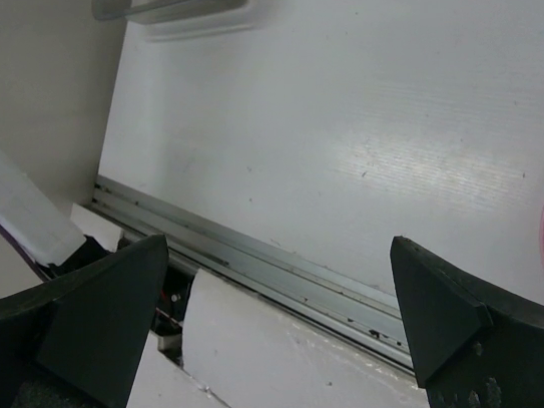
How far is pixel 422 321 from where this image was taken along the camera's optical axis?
0.368 ft

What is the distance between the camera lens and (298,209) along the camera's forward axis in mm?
455

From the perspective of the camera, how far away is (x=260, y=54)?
507 millimetres

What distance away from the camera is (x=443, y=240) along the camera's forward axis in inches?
13.66

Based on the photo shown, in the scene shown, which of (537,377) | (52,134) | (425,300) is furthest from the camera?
(52,134)

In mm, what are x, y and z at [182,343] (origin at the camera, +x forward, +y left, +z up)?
(564, 125, -196)

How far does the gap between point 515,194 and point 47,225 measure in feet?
1.640

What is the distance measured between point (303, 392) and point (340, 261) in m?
0.151

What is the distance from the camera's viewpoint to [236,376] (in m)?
0.495

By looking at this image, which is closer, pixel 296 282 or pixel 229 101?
pixel 296 282

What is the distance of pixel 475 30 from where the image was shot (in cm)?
33.8

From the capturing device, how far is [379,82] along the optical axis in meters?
0.397

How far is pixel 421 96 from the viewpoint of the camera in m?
0.367

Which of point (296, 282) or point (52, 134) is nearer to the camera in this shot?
point (296, 282)

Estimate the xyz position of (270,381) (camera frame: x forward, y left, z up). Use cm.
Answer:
(46.0, 0.1, -20.6)

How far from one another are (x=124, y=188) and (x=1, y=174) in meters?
0.269

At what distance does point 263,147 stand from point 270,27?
0.157m

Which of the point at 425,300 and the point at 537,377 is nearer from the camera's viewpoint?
the point at 537,377

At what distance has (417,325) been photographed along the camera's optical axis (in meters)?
0.117

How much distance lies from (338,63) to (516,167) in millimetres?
216

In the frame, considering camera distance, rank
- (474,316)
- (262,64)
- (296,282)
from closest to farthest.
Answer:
(474,316) → (296,282) → (262,64)

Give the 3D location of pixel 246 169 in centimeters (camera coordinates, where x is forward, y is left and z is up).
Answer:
(51.1, 3.2, 4.4)

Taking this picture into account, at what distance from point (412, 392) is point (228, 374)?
0.792ft
